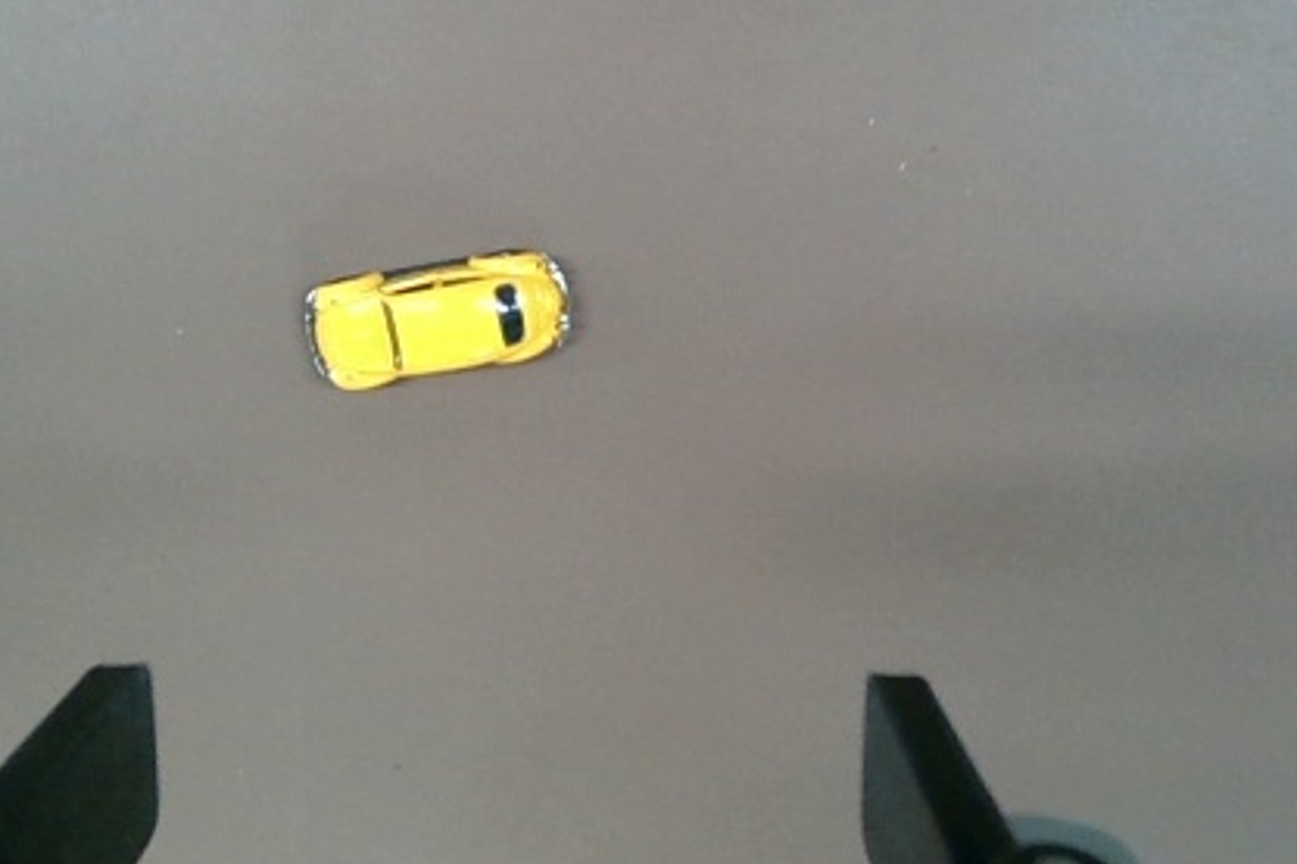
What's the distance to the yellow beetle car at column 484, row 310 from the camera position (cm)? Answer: 49.5
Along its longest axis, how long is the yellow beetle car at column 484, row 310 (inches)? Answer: 4.4
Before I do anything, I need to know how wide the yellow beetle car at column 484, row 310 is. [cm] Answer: 4.5
